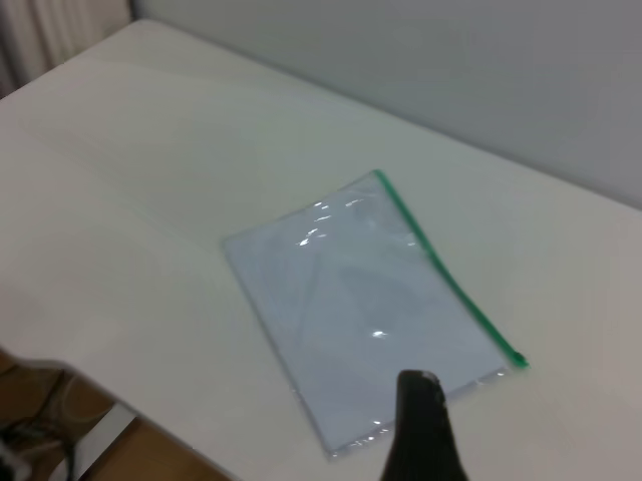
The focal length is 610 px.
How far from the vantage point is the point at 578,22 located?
702 mm

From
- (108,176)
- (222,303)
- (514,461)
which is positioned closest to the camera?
(514,461)

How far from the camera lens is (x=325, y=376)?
0.644 meters

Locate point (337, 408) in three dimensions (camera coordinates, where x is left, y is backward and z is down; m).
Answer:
(-0.022, -0.621, 0.165)

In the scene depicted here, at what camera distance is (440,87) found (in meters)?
0.875

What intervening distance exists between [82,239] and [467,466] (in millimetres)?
522

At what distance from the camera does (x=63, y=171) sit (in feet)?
2.800

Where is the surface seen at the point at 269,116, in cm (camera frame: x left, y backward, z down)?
(7.1, -93.6, -19.8)

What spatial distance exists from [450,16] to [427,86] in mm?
118

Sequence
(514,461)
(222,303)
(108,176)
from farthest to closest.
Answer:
(108,176) > (222,303) > (514,461)

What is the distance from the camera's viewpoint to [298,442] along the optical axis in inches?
23.53

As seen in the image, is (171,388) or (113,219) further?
(113,219)

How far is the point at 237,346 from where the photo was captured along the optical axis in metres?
0.670

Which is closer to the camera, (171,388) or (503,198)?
(171,388)

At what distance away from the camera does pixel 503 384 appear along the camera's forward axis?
25.20 inches

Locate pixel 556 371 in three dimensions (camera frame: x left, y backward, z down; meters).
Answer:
(-0.254, -0.650, 0.133)

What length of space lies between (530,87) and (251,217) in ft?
1.307

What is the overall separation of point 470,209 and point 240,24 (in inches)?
19.96

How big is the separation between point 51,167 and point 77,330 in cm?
28.8

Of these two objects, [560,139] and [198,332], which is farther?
[560,139]

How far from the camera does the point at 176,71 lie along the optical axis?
1013 mm

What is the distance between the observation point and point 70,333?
0.681 metres

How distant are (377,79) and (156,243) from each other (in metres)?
0.419
